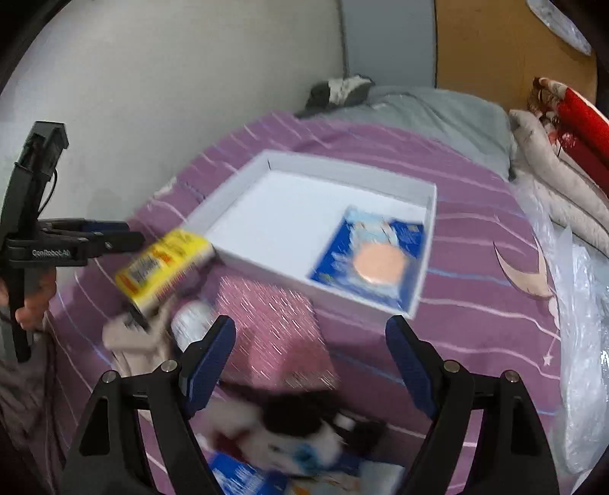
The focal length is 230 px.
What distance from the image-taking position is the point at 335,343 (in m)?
0.18

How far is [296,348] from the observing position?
144mm

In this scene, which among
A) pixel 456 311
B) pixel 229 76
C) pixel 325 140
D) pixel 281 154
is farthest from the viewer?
pixel 229 76

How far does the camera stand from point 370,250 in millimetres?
232

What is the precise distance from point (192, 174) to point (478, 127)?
0.75m

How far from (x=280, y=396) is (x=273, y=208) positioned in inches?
9.23

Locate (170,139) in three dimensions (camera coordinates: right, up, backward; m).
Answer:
(-0.330, 0.275, -0.432)

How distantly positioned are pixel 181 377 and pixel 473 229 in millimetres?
297

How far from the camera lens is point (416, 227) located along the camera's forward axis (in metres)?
0.25

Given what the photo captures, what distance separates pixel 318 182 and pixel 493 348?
0.30 meters

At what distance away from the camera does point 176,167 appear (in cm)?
48.3

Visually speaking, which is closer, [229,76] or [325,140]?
[325,140]

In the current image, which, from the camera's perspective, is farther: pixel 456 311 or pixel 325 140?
pixel 325 140

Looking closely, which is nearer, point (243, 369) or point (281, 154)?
point (243, 369)

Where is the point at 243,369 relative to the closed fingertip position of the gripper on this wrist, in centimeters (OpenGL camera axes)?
(-4.4, -3.7, -0.5)

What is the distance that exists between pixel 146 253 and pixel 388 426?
26.8 centimetres

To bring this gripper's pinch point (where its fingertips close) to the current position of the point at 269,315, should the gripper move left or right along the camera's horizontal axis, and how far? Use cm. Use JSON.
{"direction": "left", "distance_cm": 3.0}

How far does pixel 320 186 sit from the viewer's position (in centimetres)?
32.7

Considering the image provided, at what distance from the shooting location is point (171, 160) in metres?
0.46

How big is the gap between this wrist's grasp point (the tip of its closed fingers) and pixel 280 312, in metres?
0.04

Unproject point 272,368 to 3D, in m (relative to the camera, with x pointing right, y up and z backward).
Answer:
(-0.023, -0.071, -0.134)

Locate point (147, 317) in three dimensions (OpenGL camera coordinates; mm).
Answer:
(-140, -54, -162)

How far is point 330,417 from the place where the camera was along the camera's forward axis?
0.13 metres

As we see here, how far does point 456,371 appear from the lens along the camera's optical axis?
0.211ft

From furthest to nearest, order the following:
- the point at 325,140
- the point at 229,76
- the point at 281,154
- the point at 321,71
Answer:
the point at 321,71
the point at 229,76
the point at 325,140
the point at 281,154

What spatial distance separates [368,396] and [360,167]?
268 millimetres

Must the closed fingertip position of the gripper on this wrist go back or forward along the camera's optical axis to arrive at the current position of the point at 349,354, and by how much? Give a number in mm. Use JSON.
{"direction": "forward", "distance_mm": 45}
